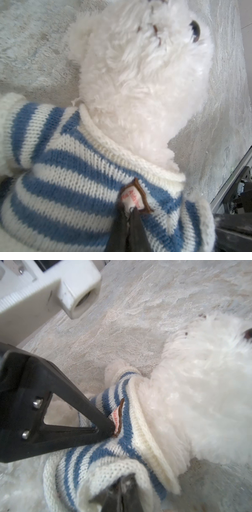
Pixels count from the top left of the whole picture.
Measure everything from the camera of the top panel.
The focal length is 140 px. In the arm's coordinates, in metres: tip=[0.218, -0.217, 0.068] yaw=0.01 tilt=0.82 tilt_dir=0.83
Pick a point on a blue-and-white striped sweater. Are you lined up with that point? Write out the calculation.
Blue-and-white striped sweater: pixel (63, 174)
Going straight down, the gripper lands at: (89, 192)
Offset right in the picture ≈ -0.040 m
Offset up in the picture ≈ 0.029 m
Picture right, in the arm's axes = (cos(yaw), sin(yaw)) = (cos(0.01), sin(0.01)) = (1.000, 0.010)
Picture up, in the arm's axes = (-sin(yaw), cos(yaw)) = (-0.010, 1.000)
Move = offset right × picture right + offset up × picture up = -0.040 × (1.000, 0.010) + 0.029 × (-0.010, 1.000) = (-0.040, 0.029) m
New position = tip + move = (0.218, -0.217) + (-0.040, 0.029) = (0.178, -0.188) m
Length of the move = √((-0.040)² + 0.029²) = 0.049 m
Lined up (within 0.02 m)? 0.049 ≥ 0.02, so no
